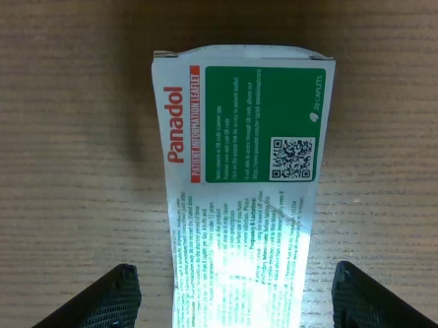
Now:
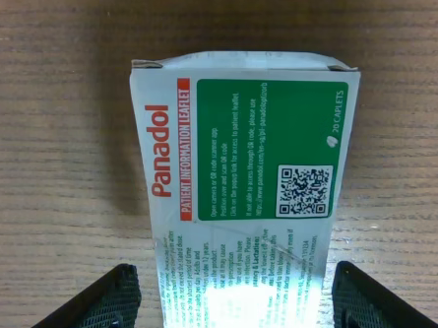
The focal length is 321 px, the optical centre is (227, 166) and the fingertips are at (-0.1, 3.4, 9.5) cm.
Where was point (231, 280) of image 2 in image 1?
[232, 235]
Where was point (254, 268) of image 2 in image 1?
[251, 224]
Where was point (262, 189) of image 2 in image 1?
[257, 157]
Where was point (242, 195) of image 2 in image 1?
[241, 162]
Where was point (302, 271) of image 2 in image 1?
[292, 228]
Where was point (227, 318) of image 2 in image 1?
[229, 269]
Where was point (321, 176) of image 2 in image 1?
[306, 146]
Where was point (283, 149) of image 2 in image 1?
[275, 123]
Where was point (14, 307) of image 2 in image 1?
[38, 277]
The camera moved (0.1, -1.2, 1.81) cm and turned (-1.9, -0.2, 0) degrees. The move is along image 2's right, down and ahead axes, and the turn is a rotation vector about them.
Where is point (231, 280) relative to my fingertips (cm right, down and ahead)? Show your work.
Same point in image 1: (232, 235)
Lens distortion: small
Corrected for the turn = (232, 235) rotated by (1.9, 0.2, 0) degrees = (233, 224)
Shift in y = 224 - 280 = -56 px
Pixels from centre = 224 - 166 = 58 px
Depth = (focal length × move down - pixels from centre × move ahead) / shift = (321 × (-1.2) - 58 × 1.81) / (-56) = (-385.2 - 104.98) / (-56) = -490.18 / (-56) = 8.8 cm
Right of the camera = (x - centre x) × depth / focal length = (231 - 227) × 8.8 / 321 = 0.1 cm
Down from the camera = (y - centre y) × depth / focal length = (280 - 166) × 8.8 / 321 = 3.1 cm
Offset = (right, down, depth) - fingertips = (0.1, 3.1, 8.8) - (-0.1, 3.4, 9.5) = (0.2, -0.3, -0.7) cm
Between the fingers? yes
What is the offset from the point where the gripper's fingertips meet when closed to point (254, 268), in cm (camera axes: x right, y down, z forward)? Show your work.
Same point in image 1: (251, 224)
Lens distortion: small
Corrected for the turn = (251, 224) rotated by (1.9, 0.2, 0) degrees = (252, 213)
Shift in y = 213 - 268 = -55 px
Pixels from centre = 213 - 166 = 47 px
Depth = (focal length × move down - pixels from centre × move ahead) / shift = (321 × (-1.2) - 47 × 1.81) / (-55) = (-385.2 - 85.07) / (-55) = -470.27 / (-55) = 8.6 cm
Right of the camera = (x - centre x) × depth / focal length = (254 - 227) × 8.6 / 321 = 0.7 cm
Down from the camera = (y - centre y) × depth / focal length = (268 - 166) × 8.6 / 321 = 2.7 cm
Offset = (right, down, depth) - fingertips = (0.7, 2.7, 8.6) - (-0.1, 3.4, 9.5) = (0.8, -0.7, -0.9) cm
Between the fingers? maybe
